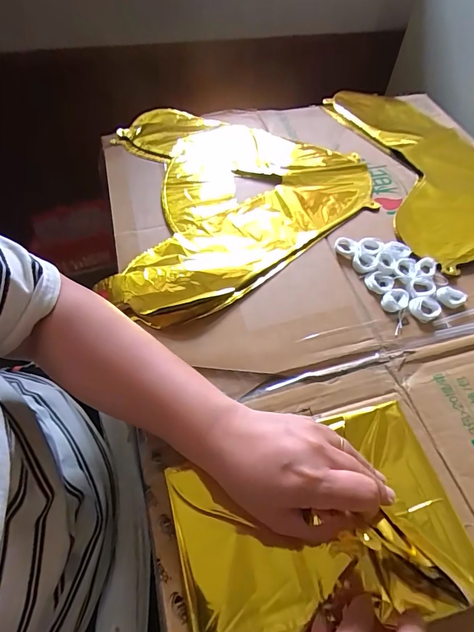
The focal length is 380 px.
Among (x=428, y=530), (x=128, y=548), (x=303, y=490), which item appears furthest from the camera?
(x=128, y=548)

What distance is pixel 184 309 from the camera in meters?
0.394

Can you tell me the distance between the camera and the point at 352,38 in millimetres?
1132

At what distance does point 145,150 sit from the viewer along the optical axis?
0.574 metres

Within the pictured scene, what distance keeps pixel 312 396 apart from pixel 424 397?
105 mm

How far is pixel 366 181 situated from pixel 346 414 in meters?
0.349

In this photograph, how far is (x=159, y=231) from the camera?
1.543 ft

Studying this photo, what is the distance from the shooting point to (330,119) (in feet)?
2.096

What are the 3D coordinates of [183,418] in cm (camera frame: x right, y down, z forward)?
(-4.0, 7.7, 28.4)

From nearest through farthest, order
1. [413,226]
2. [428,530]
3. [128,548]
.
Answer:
[428,530] < [128,548] < [413,226]

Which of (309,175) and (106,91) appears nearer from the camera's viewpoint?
(309,175)

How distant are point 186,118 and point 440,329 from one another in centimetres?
50.1

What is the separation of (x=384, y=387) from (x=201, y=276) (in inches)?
8.81

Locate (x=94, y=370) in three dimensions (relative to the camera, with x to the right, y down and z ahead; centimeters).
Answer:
(-11.8, 4.5, 31.3)

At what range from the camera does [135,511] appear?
459 mm

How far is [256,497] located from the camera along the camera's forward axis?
25.9 centimetres

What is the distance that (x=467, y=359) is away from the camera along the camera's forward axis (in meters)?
0.383

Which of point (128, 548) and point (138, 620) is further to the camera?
point (128, 548)

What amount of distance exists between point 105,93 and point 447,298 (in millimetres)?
976

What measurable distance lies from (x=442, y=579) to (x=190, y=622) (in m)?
0.171

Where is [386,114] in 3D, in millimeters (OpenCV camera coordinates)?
(268, -360, 677)

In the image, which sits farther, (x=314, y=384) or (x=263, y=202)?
(x=263, y=202)

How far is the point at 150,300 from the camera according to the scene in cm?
39.9
